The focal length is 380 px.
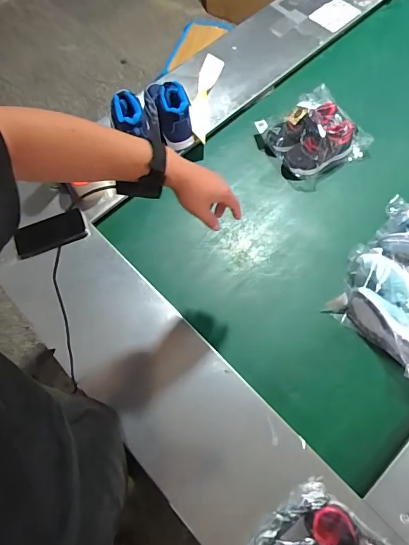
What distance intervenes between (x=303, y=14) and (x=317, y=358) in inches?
40.69

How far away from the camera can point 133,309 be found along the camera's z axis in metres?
0.804

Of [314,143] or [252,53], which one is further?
[252,53]

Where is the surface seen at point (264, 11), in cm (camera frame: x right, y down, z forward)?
(18.6, -80.7, 117.8)

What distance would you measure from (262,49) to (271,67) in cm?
8.9

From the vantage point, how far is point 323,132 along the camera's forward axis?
0.906 metres

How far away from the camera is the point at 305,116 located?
0.934 metres

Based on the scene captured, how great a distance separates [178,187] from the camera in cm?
55.0

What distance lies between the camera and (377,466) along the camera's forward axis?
679 millimetres

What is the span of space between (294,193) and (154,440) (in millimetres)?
648

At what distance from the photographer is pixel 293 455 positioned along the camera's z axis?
2.228 ft

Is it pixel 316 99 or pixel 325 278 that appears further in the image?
pixel 316 99

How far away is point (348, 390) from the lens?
29.51 inches

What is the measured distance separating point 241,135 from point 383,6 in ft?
2.213

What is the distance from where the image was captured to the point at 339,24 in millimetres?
1155

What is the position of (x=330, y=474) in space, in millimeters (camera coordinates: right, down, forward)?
(219, 351, 661)

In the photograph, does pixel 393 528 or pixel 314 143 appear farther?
pixel 314 143

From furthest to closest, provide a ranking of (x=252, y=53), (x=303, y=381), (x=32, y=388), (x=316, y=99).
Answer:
(x=252, y=53) → (x=316, y=99) → (x=303, y=381) → (x=32, y=388)

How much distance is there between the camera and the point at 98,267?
0.840m

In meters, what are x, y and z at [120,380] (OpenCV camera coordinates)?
(-0.169, 0.218, 0.769)

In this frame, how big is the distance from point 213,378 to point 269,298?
0.221m

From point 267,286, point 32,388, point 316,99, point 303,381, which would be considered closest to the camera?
point 32,388

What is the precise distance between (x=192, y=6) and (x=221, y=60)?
142.3 centimetres
